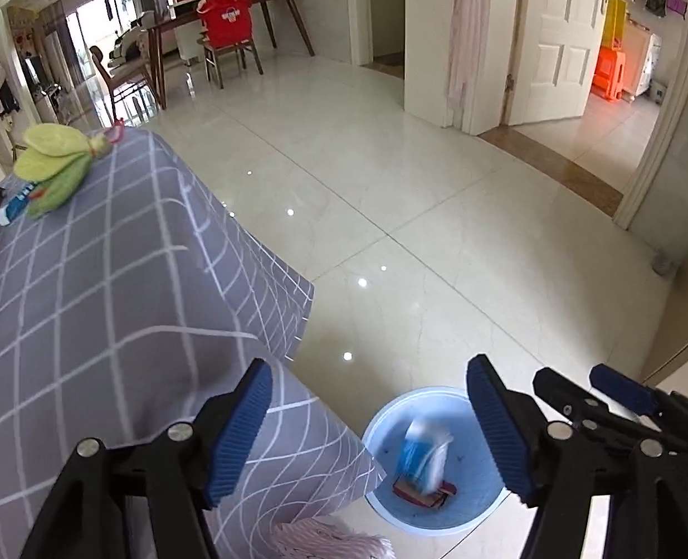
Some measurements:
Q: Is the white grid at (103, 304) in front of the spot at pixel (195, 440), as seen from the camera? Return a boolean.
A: false
